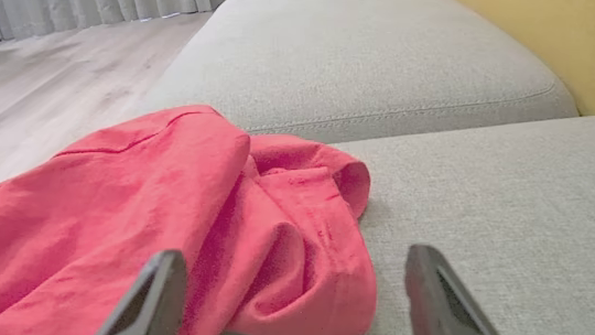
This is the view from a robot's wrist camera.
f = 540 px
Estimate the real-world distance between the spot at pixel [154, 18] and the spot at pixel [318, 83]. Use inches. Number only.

131.1

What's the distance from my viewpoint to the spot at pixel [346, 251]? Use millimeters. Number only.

221

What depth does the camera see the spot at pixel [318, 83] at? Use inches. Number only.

26.1

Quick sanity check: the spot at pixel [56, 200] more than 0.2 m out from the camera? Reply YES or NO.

YES

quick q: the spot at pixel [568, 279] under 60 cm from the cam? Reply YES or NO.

YES

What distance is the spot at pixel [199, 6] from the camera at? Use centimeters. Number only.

366.1

